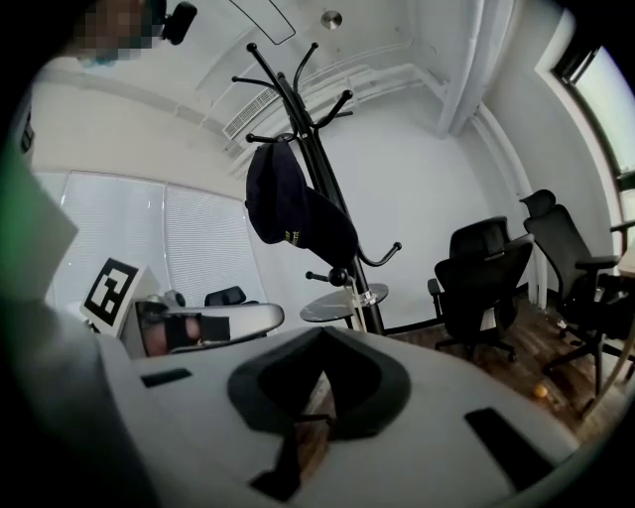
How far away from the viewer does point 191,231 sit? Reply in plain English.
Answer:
The depth is 4.3ft.
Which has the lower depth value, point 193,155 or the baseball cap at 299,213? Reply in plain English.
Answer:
The baseball cap at 299,213, by the look of it.
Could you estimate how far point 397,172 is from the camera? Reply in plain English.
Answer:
The camera is 4.6ft from point 397,172.
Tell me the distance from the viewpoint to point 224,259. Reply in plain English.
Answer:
Estimated at 5.3ft.
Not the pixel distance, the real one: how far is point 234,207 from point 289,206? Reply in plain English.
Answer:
Roughly 7.0ft.
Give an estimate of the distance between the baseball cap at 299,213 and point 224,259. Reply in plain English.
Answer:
Close to 5.9ft.
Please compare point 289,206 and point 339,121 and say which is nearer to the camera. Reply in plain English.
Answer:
It looks like point 289,206 is nearer.
